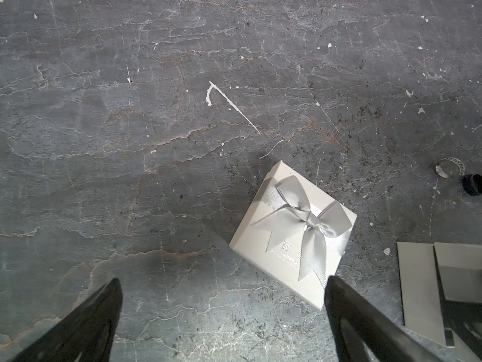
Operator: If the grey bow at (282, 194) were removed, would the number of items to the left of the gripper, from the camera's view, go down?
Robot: No
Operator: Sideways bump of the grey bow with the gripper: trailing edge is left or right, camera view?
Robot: Left
